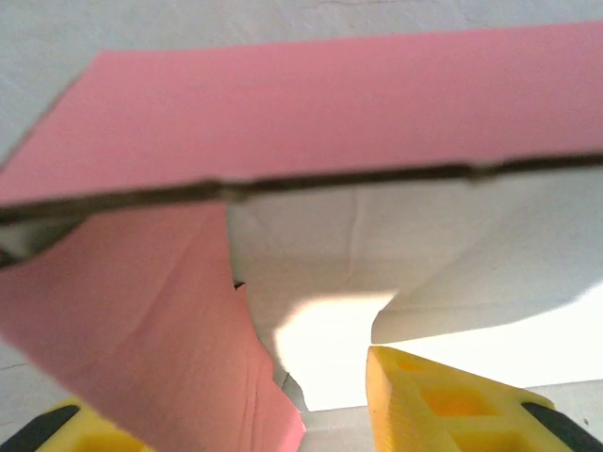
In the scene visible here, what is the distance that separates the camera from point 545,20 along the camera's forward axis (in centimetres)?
20.9

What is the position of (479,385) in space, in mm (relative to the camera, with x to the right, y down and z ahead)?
(35, 30, 69)

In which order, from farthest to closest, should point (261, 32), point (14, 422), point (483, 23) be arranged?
point (483, 23)
point (261, 32)
point (14, 422)

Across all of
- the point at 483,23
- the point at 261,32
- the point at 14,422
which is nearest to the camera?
the point at 14,422

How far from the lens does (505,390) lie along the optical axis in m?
0.07

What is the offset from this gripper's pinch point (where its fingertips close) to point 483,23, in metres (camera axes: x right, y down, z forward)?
(0.097, -0.141, 0.097)

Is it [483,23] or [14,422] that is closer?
[14,422]

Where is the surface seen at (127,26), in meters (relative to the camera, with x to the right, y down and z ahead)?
(-0.058, -0.069, 0.125)

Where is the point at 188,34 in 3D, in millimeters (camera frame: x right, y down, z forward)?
(-39, -70, 133)

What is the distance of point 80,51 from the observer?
0.12m

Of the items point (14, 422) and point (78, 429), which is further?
point (14, 422)

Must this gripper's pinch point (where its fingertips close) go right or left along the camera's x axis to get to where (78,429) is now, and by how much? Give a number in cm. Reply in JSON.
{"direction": "left", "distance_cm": 3.5}

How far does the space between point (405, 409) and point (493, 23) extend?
0.682ft

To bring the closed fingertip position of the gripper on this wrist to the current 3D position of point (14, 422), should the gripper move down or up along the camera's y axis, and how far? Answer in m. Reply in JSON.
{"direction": "down", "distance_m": 0.021}

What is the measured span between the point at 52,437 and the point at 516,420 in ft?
0.24

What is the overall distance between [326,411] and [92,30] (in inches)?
6.23

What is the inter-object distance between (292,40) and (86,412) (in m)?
0.14

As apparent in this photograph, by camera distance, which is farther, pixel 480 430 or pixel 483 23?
pixel 483 23

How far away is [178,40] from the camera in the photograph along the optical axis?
0.13 m

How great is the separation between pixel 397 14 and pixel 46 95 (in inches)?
5.80

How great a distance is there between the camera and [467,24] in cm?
18.5

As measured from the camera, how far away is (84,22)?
120 mm

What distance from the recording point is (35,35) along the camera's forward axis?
4.52 inches

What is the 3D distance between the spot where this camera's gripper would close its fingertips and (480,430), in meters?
0.04

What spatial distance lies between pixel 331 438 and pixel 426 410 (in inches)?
3.67

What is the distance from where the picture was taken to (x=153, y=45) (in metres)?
0.13

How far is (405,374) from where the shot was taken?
74mm
